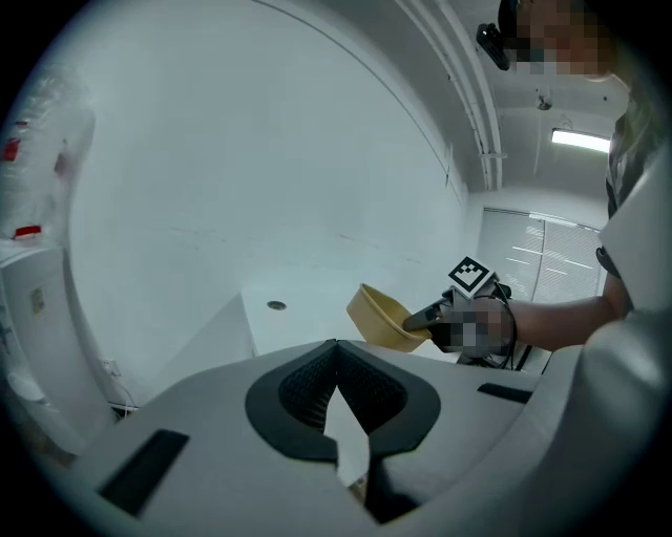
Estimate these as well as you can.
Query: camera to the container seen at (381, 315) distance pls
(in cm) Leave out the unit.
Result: 20.9
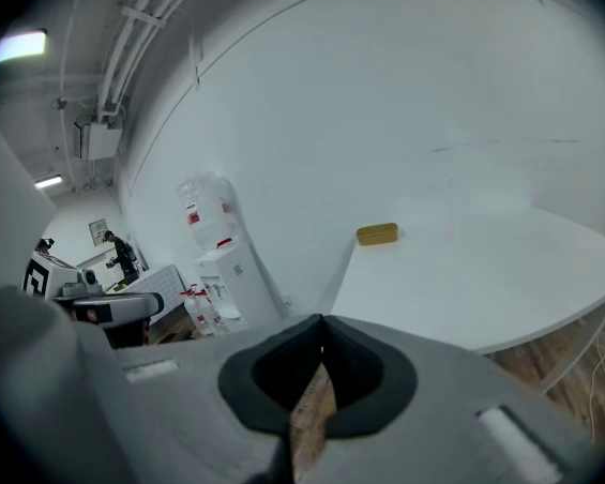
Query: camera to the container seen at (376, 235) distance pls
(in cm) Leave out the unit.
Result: 59.7
